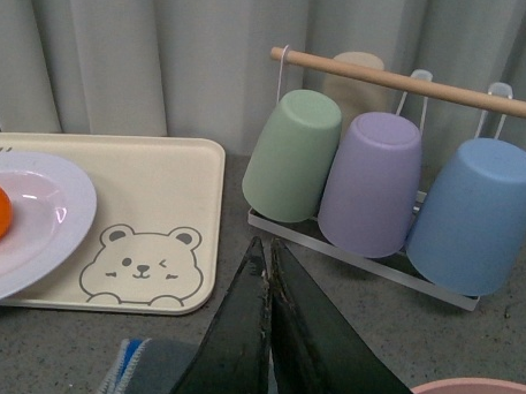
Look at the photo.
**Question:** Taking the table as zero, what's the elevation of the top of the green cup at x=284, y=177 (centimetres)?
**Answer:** 16.4 centimeters

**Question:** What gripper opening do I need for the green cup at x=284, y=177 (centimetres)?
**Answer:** 6.8 centimeters

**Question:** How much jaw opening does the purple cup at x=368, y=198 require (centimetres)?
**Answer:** 6.7 centimeters

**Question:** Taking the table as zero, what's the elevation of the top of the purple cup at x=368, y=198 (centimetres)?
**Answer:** 16.3 centimeters

